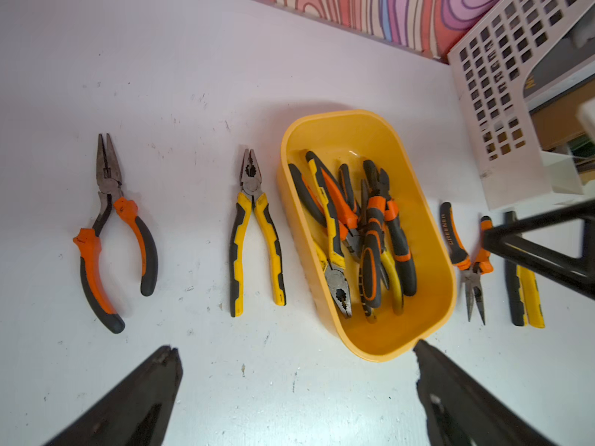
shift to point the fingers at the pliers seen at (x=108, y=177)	left 18cm, up 1cm
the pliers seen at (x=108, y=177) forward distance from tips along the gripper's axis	17cm
